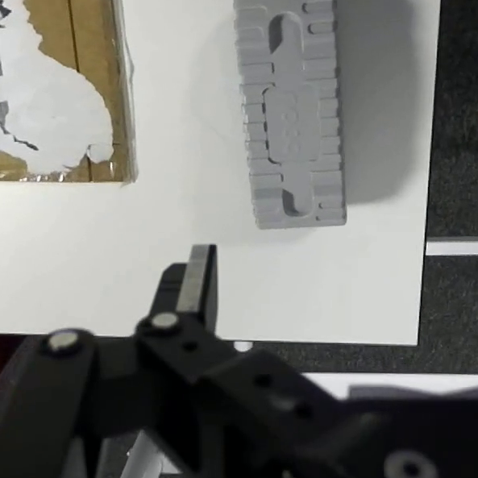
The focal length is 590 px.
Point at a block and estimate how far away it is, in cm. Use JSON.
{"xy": [287, 13], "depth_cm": 29.1}
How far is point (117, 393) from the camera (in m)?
0.11
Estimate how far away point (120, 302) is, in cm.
41.2
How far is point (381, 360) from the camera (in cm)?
128.9
